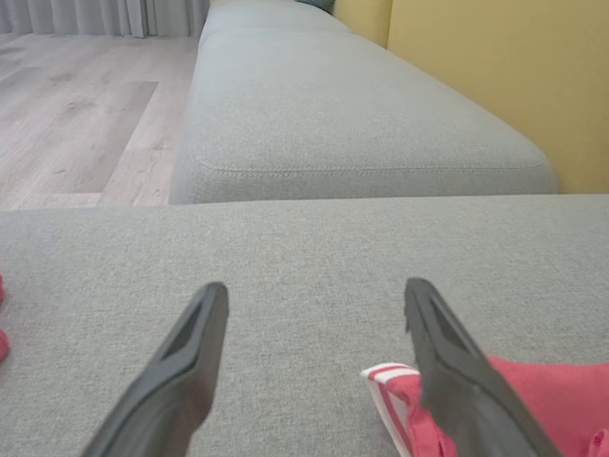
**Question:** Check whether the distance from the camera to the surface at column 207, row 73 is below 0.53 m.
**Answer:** No.

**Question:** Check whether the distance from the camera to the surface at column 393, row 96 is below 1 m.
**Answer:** Yes.

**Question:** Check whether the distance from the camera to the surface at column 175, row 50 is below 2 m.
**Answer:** No.

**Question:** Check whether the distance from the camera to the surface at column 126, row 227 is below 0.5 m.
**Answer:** Yes.

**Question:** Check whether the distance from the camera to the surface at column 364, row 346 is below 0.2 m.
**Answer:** No.

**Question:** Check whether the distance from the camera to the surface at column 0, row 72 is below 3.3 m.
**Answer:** Yes.

